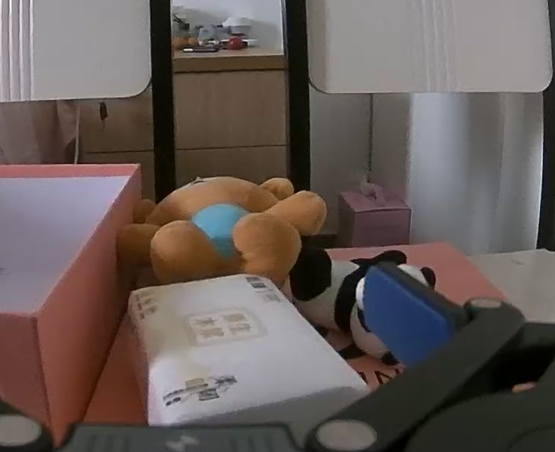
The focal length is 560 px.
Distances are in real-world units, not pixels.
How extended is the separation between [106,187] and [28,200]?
0.278ft

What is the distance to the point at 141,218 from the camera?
0.471 meters

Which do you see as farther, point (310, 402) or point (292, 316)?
point (292, 316)

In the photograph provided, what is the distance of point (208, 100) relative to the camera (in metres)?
1.011

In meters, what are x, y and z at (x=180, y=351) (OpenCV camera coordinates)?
(-0.042, 0.058, 0.255)

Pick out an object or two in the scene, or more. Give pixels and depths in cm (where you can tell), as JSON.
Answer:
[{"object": "small panda plush", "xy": [336, 286], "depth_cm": 38.1}, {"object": "small pink box", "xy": [374, 218], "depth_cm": 125.2}, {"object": "pink lid", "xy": [461, 260], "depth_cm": 52.6}, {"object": "wooden nightstand", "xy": [229, 107], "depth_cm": 102.2}, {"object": "orange plush bear", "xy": [225, 233]}, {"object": "white tissue pack", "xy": [240, 347], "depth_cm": 25.7}]

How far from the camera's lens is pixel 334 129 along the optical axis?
151.8 cm

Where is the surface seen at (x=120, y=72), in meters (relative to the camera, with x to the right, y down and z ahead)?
(-0.158, -0.154, 0.548)

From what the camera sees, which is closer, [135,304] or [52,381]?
[52,381]

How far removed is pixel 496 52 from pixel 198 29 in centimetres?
91.1

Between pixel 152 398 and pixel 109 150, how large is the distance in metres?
0.835

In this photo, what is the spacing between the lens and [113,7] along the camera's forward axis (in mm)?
532

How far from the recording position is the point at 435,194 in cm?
111.8

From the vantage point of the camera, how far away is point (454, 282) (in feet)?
1.576

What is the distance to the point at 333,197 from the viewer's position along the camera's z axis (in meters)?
1.564

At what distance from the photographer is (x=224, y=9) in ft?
4.470

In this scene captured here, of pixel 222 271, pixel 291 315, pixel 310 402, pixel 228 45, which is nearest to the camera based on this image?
pixel 310 402

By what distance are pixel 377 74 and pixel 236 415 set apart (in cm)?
44.0
